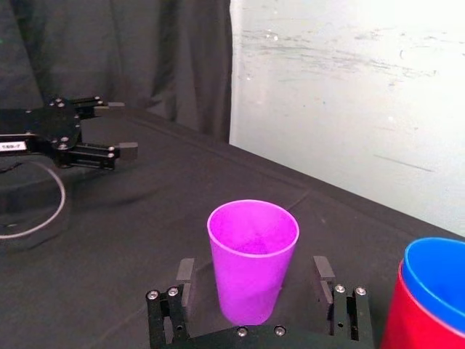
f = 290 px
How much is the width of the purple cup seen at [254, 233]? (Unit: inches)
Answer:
Approx. 2.1 inches
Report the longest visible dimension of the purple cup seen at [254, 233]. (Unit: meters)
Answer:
Approx. 0.094 meters
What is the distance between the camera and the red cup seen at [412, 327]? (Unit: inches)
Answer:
Approx. 6.1 inches
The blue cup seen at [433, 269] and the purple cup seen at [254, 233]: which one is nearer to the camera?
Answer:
The blue cup
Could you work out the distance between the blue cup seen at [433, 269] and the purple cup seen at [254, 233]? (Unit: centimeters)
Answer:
Approx. 12.6 centimeters
